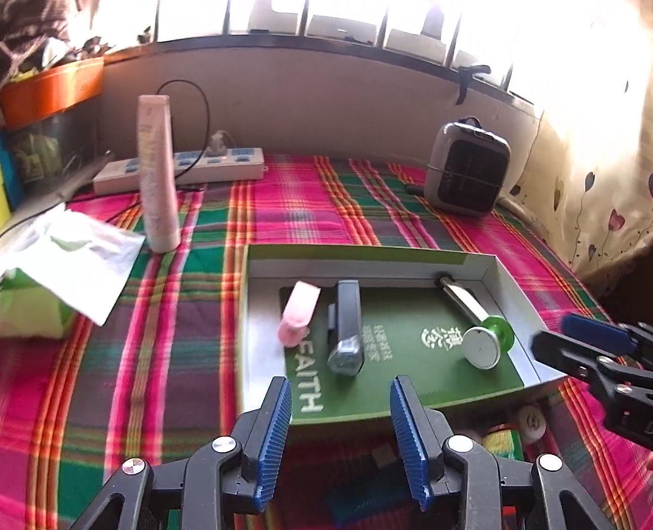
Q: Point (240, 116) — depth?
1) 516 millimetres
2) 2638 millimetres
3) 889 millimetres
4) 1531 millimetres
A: 1
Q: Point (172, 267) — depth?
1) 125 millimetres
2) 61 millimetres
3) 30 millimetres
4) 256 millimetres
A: 4
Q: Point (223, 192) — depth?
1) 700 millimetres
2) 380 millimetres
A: 2
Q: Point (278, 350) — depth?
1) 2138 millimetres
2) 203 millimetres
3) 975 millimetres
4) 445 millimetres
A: 2
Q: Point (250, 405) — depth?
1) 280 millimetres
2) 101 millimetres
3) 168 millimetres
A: 3
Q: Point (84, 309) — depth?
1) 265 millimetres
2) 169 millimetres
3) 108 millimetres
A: 2
